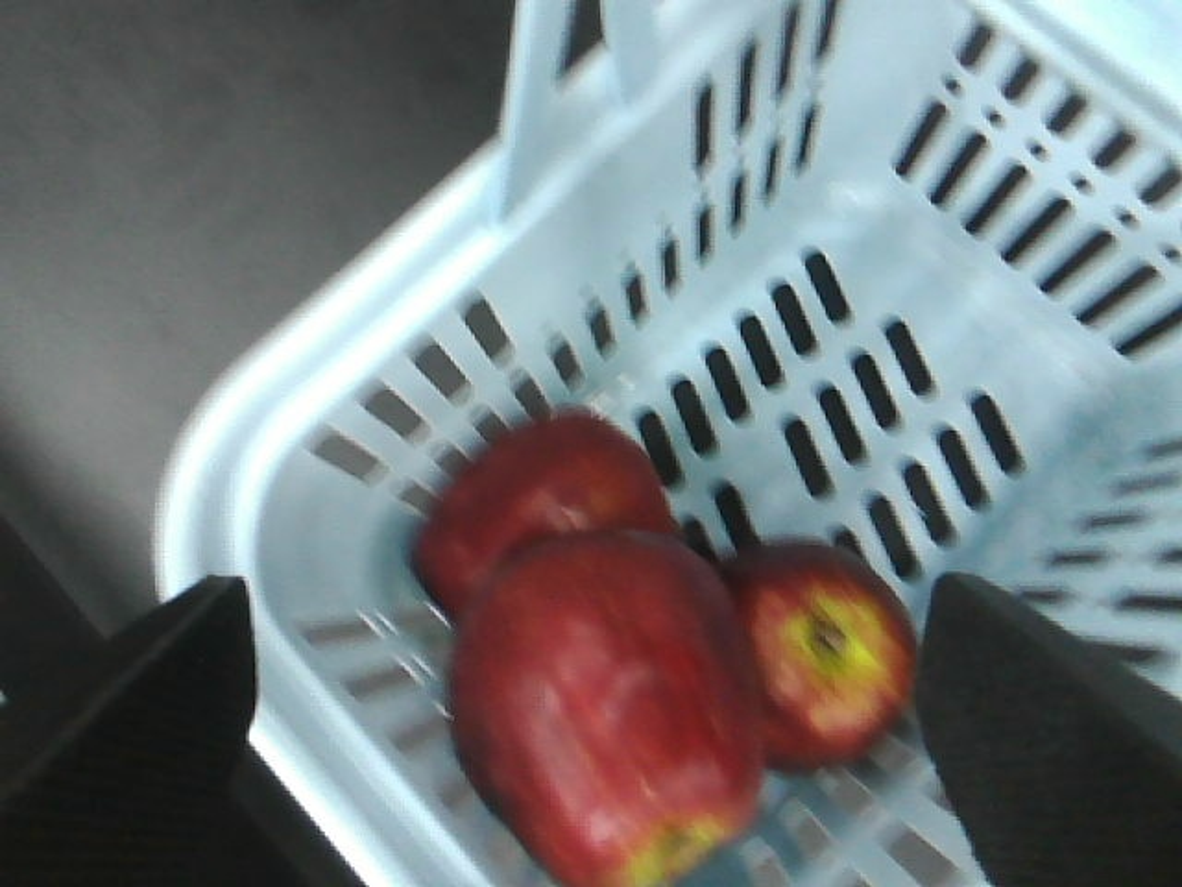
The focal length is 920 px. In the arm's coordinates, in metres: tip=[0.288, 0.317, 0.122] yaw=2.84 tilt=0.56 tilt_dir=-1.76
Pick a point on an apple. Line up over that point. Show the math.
Apple: at (604, 679)
Spot straight below the gripper: (611, 618)
Error right in the image ≈ -0.001 m
Error up in the image ≈ -0.013 m
Image right, in the arm's axes = (cos(yaw), sin(yaw)) = (cos(2.84), sin(2.84)) = (-0.955, 0.297)
Image up, in the arm's axes = (-sin(yaw), cos(yaw)) = (-0.297, -0.955)
Move = error right · image right + error up · image up = -0.001 · (-0.955, 0.297) + (-0.013) · (-0.297, -0.955) = (0.005, 0.012) m
New position = tip + move = (0.288, 0.317) + (0.005, 0.012) = (0.293, 0.329) m
Distance to move = √(0.005² + 0.012²) = 0.013 m
Lined up before the move (within 0.02 m)? 0.013 < 0.02, so yes
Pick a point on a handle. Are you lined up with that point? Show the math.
Handle: at (638, 60)
Spot straight below the gripper: (611, 618)
Error right in the image ≈ 0.005 m
Error up in the image ≈ 0.125 m
Image right, in the arm's axes = (cos(yaw), sin(yaw)) = (cos(2.84), sin(2.84)) = (-0.955, 0.297)
Image up, in the arm's axes = (-sin(yaw), cos(yaw)) = (-0.297, -0.955)
Move = error right · image right + error up · image up = 0.005 · (-0.955, 0.297) + 0.125 · (-0.297, -0.955) = (-0.042, -0.118) m
New position = tip + move = (0.288, 0.317) + (-0.042, -0.118) = (0.246, 0.199) m
Distance to move = √((-0.042)² + (-0.118)²) = 0.125 m
Lined up (within 0.02 m)? 0.125 ≥ 0.02, so no
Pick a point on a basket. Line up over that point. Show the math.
Basket: at (843, 248)
Spot straight below the gripper: (611, 618)
Error right in the image ≈ 0.084 m
Error up in the image ≈ 0.138 m
Image right, in the arm's axes = (cos(yaw), sin(yaw)) = (cos(2.84), sin(2.84)) = (-0.955, 0.297)
Image up, in the arm's axes = (-sin(yaw), cos(yaw)) = (-0.297, -0.955)
Move = error right · image right + error up · image up = 0.084 · (-0.955, 0.297) + 0.138 · (-0.297, -0.955) = (-0.121, -0.107) m
New position = tip + move = (0.288, 0.317) + (-0.121, -0.107) = (0.167, 0.210) m
Distance to move = √((-0.121)² + (-0.107)²) = 0.162 m
Lined up before the move (within 0.02 m)? 0.162 ≥ 0.02, so no
